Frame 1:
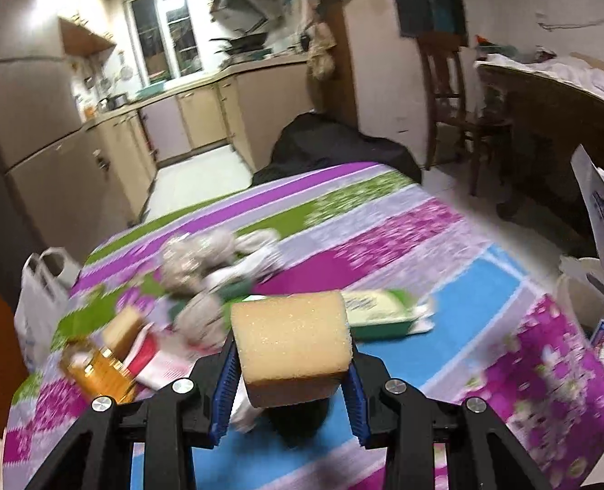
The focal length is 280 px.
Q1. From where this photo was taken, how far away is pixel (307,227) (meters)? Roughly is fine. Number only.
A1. 0.35

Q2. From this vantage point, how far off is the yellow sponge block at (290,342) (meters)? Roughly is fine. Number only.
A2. 0.09

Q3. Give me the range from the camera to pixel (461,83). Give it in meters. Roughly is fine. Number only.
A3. 1.35

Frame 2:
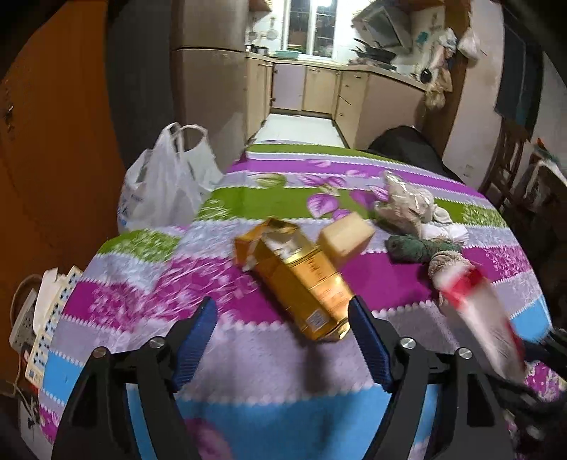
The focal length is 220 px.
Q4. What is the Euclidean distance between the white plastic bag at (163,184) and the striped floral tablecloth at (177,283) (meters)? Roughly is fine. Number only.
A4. 0.36

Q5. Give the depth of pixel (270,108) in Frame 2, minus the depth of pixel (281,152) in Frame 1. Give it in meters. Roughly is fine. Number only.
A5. 1.16

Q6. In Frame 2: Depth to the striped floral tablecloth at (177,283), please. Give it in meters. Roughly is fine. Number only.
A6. 0.16

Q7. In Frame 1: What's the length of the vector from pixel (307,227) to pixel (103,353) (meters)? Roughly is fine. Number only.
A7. 0.27

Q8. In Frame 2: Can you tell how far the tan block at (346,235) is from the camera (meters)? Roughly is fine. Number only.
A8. 0.17

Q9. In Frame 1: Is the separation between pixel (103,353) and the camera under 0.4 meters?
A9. Yes

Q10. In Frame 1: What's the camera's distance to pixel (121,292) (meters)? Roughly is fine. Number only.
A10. 0.30

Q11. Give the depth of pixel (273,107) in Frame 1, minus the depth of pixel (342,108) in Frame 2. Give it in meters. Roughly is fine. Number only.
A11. -0.36

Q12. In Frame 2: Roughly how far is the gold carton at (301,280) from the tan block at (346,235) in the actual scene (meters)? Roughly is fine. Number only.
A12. 0.06

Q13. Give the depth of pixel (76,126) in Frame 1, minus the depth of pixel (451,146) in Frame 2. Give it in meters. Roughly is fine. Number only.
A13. -0.24

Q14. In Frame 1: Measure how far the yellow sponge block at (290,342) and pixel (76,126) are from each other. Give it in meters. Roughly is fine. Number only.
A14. 1.22

